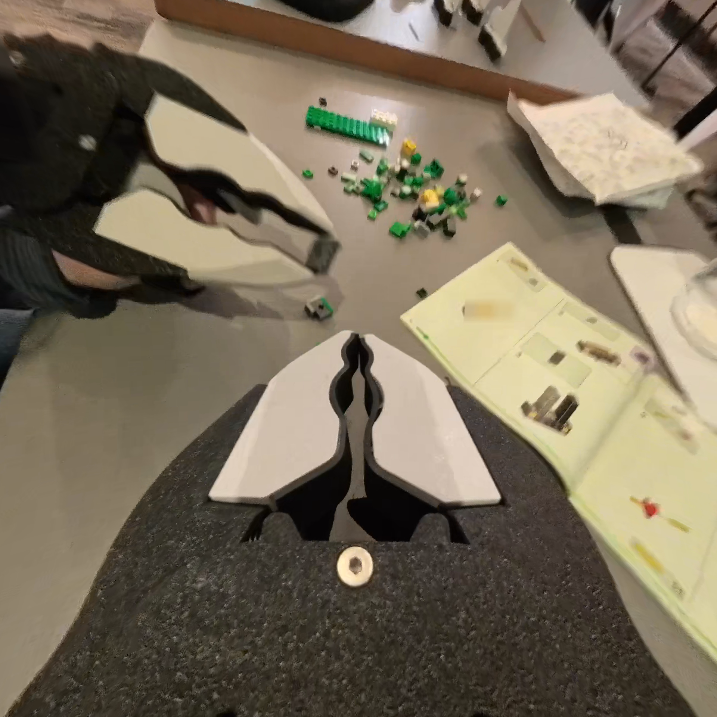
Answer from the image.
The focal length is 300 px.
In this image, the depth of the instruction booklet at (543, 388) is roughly 25.0 cm.
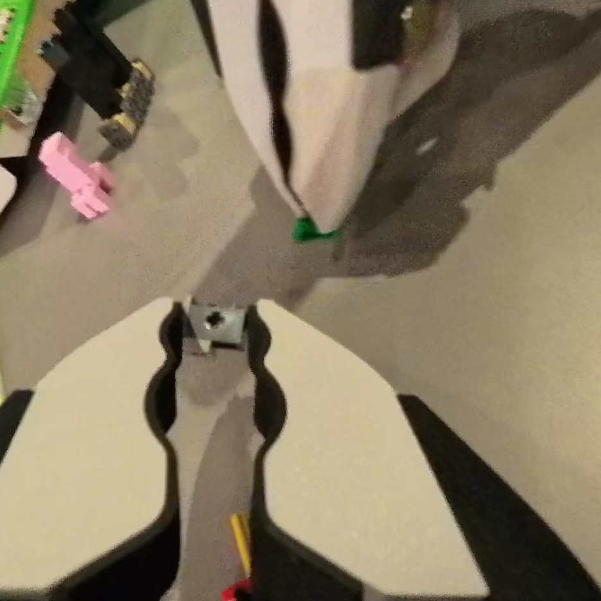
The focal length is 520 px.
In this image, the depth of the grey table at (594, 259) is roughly 14.9 cm.
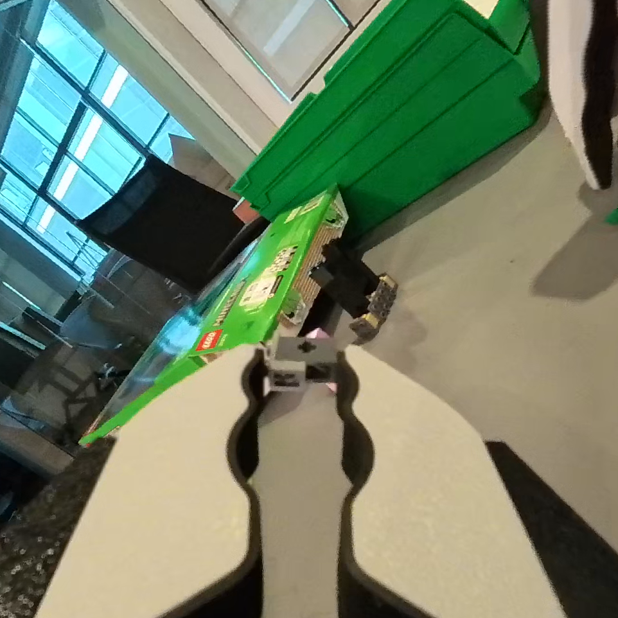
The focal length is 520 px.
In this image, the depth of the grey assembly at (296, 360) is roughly 13.5 cm.
